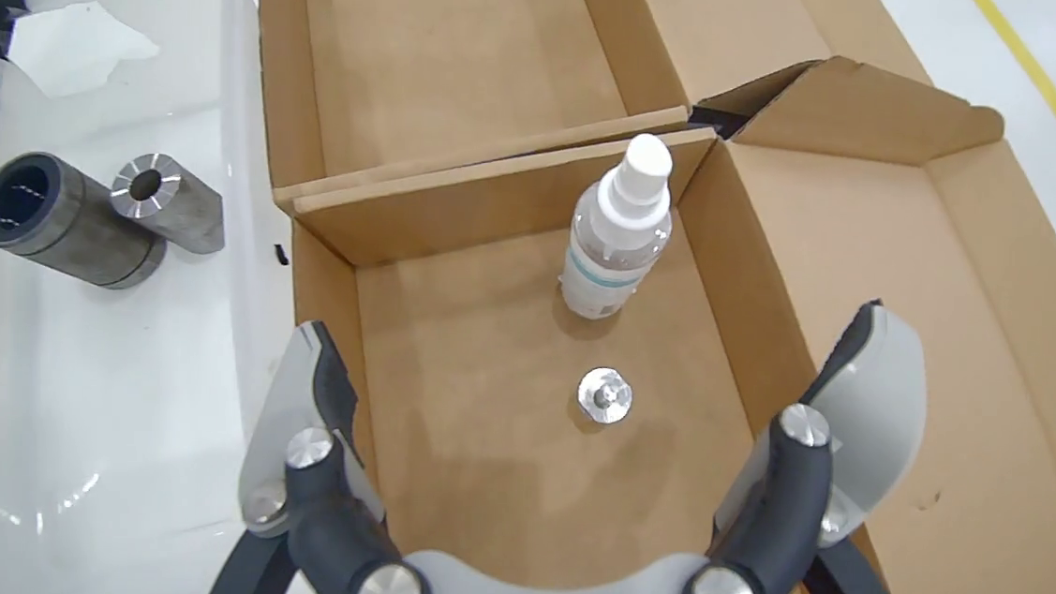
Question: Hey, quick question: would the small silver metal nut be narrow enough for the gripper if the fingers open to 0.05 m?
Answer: Yes.

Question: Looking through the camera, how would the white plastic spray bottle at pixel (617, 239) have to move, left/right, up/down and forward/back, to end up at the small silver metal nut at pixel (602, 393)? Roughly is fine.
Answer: 0.00 m left / 0.08 m down / 0.08 m forward.

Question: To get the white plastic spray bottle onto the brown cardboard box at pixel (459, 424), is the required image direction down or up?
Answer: Down.

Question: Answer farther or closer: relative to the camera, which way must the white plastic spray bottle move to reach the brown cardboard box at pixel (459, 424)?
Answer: Farther.

